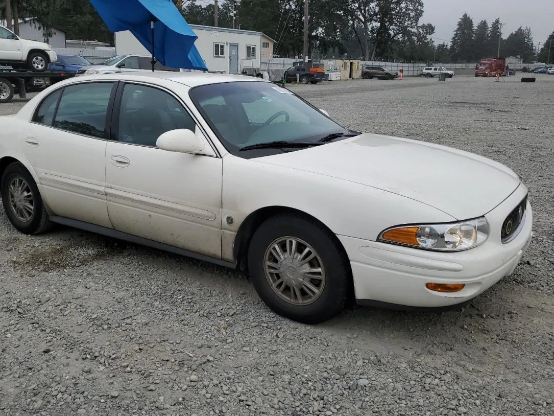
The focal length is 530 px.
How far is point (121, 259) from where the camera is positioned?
4387mm

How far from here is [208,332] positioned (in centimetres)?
327

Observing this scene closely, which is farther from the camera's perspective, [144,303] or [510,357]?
[144,303]

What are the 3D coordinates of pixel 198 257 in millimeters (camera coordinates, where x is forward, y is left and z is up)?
(3757, 557, -349)

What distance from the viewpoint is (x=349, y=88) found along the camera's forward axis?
108ft

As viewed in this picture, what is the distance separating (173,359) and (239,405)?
1.81ft

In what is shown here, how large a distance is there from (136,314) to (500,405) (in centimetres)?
220

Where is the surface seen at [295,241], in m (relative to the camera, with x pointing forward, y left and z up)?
(3.23, -0.11, -0.20)

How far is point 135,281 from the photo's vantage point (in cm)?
396

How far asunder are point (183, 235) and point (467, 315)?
1.98 m

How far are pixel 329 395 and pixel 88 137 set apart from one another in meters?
2.78

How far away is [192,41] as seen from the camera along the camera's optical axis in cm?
732

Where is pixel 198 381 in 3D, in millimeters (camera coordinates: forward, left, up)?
(2777, 412, -906)

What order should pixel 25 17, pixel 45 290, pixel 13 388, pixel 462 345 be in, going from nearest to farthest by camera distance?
pixel 13 388, pixel 462 345, pixel 45 290, pixel 25 17

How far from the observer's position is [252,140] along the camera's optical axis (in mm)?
3703

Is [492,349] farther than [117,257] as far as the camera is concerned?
No

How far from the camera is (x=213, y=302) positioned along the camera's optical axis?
3.67 meters

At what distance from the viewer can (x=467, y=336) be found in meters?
3.26

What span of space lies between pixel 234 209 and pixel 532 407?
1962 mm

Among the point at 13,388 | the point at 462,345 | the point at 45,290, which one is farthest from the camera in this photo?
the point at 45,290

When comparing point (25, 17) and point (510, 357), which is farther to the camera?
point (25, 17)

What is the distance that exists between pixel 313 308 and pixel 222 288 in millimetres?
908

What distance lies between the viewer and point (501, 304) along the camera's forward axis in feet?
12.0
